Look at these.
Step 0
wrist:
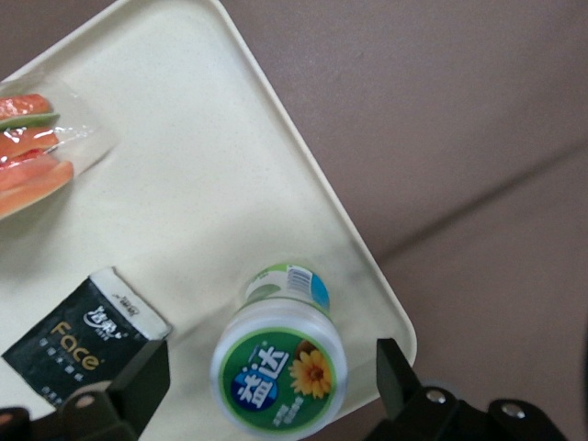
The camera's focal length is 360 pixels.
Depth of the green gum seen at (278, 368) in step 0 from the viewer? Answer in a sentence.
It's 134 mm away.
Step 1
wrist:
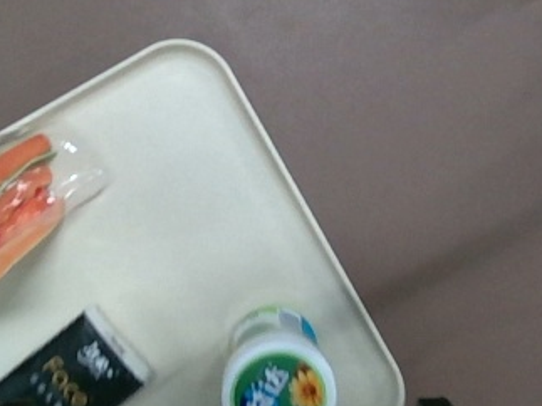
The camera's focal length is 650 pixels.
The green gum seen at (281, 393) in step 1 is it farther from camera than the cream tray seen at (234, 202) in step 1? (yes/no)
no
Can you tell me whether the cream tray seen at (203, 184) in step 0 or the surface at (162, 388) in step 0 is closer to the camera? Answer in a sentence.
It looks like the surface at (162, 388) in step 0 is nearer.
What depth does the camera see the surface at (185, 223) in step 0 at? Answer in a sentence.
The camera is 210 mm from the surface at (185, 223) in step 0.
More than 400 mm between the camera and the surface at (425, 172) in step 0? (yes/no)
no
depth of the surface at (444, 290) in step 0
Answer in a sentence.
I'd estimate 215 mm.
